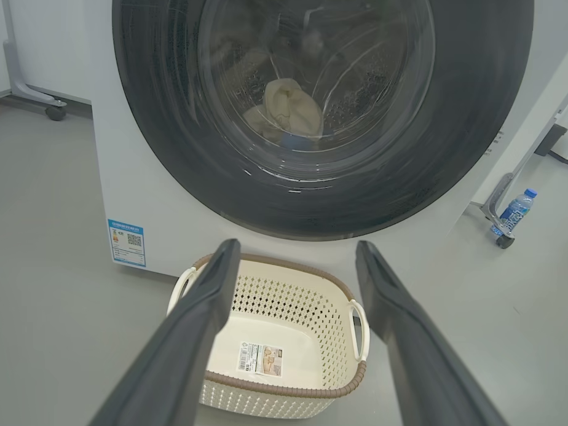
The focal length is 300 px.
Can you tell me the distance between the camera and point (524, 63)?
1.024 feet

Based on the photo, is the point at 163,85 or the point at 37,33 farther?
the point at 37,33

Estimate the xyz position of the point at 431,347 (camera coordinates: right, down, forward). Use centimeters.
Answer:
(3.1, 2.8, 6.1)

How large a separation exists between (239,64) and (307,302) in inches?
17.06

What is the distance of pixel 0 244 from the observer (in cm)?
61.9

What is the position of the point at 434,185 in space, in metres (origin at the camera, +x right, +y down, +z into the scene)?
(0.211, -0.037, 0.405)

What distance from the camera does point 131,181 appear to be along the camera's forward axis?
0.49 meters

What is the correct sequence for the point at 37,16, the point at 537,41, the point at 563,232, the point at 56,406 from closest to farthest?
1. the point at 537,41
2. the point at 56,406
3. the point at 37,16
4. the point at 563,232

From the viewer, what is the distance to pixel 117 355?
0.50 meters

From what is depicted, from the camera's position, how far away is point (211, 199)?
1.495 feet

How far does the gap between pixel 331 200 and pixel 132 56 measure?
0.32m

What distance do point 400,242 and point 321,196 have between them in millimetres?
173

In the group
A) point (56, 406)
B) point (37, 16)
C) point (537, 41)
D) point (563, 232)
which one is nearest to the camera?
point (537, 41)

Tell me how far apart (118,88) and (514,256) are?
1.30 m

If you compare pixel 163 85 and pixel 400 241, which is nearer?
pixel 163 85

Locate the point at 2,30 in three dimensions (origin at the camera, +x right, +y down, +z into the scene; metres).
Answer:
(-0.901, -0.585, 0.918)

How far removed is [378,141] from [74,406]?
58.4 cm

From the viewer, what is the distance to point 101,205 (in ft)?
2.57

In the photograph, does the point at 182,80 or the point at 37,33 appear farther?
the point at 37,33

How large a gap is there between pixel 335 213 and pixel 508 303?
0.74m

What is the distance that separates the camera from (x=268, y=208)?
45.8cm

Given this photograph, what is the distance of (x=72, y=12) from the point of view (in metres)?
0.88

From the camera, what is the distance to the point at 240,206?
45.9 centimetres
